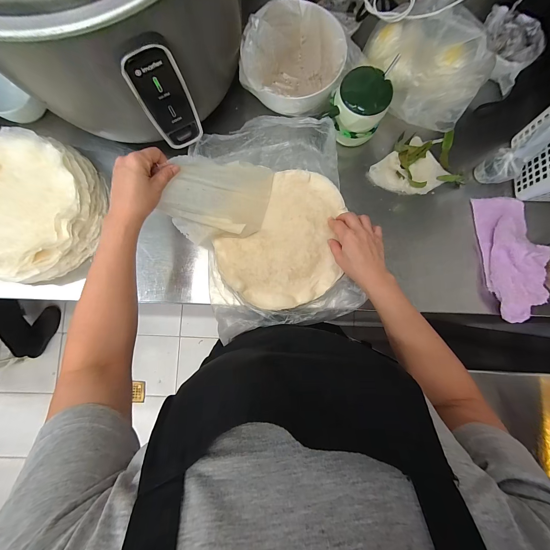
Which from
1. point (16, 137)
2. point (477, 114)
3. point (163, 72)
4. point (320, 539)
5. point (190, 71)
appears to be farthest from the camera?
point (477, 114)

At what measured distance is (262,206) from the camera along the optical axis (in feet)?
1.518

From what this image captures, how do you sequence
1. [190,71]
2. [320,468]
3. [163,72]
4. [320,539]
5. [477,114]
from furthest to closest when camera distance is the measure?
[477,114]
[190,71]
[163,72]
[320,468]
[320,539]

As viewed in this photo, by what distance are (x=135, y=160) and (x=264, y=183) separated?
21.1cm

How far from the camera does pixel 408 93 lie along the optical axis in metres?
0.442

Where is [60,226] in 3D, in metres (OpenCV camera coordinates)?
(-0.364, -0.083, 0.416)

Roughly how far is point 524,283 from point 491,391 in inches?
8.34

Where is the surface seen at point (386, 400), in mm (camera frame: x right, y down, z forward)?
(91, 103, 201)

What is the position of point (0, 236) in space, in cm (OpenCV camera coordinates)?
(-47.3, -6.7, 42.4)

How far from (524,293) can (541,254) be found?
0.074 m

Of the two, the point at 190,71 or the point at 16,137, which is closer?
the point at 190,71

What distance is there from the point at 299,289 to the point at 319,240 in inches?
3.89

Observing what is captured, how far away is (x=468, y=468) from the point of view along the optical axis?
179 mm

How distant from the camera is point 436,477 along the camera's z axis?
0.163 m

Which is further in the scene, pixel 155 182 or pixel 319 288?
pixel 319 288

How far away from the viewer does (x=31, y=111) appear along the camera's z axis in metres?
0.473

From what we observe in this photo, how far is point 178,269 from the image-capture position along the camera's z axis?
1.532ft

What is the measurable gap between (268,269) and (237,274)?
57 millimetres

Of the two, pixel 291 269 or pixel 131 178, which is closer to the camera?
pixel 131 178

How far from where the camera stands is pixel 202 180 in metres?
0.409

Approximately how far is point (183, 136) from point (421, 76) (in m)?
0.415

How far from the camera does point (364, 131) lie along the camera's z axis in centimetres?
44.7

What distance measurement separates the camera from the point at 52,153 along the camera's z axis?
429 millimetres
